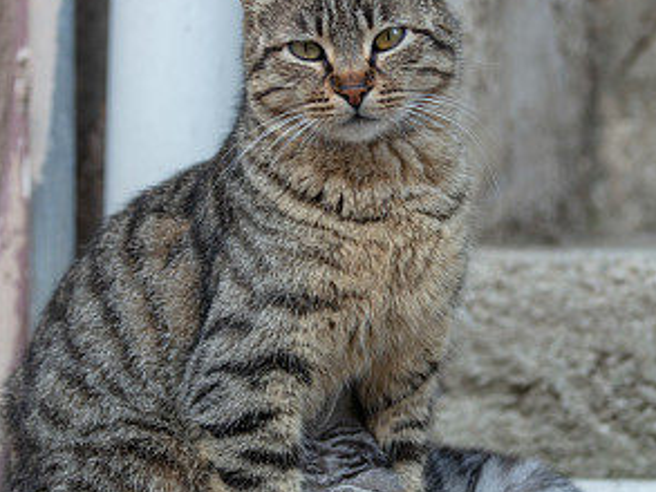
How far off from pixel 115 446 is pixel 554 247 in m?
1.68

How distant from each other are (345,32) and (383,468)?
817 mm

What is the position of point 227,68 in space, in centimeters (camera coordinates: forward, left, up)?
(402, 23, 40)

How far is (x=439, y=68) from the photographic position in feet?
11.0

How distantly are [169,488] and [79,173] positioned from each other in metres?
1.28

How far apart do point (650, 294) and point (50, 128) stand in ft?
4.59

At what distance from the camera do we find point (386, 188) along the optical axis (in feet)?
10.7

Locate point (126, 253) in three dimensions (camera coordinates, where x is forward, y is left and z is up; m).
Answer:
(3.52, 0.40, -0.02)

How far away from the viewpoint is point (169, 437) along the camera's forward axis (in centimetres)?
331

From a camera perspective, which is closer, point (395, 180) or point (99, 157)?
point (395, 180)

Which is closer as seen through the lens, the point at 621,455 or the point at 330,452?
the point at 330,452

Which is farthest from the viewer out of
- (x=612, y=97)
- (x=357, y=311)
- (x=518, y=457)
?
(x=612, y=97)

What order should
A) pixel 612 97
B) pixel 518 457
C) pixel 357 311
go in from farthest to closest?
pixel 612 97 → pixel 518 457 → pixel 357 311

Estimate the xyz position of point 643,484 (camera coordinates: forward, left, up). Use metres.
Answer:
(3.72, -0.66, -0.49)

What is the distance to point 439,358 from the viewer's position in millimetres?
3407

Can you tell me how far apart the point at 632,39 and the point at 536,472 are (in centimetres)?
179

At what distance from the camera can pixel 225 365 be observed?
3.17 metres

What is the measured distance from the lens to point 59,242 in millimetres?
4087

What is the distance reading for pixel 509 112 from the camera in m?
4.49

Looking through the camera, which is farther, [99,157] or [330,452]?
[99,157]

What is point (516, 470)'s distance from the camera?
370 cm

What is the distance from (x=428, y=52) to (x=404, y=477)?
2.63 feet

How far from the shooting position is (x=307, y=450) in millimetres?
3321
